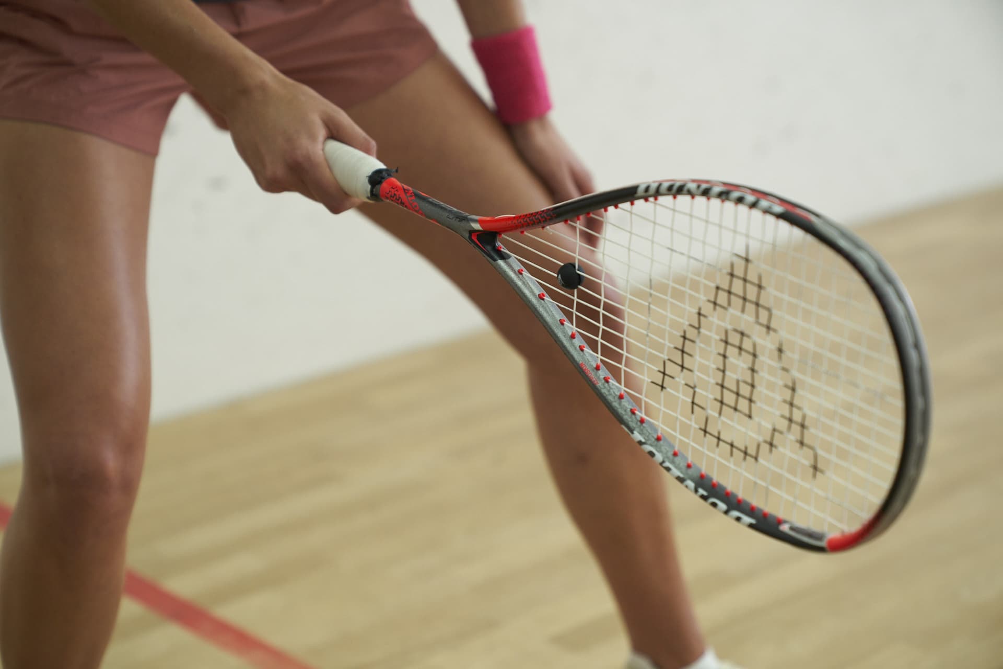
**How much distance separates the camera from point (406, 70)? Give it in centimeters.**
Somewhere near 128.1 cm.

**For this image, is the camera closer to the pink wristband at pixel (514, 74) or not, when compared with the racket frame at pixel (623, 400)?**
No

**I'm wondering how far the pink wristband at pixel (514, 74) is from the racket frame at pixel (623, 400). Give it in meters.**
The distance is about 0.342 m.

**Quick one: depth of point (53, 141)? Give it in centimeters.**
Looks like 114.5 cm.

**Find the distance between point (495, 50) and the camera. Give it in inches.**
53.2 in.

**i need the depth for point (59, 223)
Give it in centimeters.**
It's about 113.2 cm away.

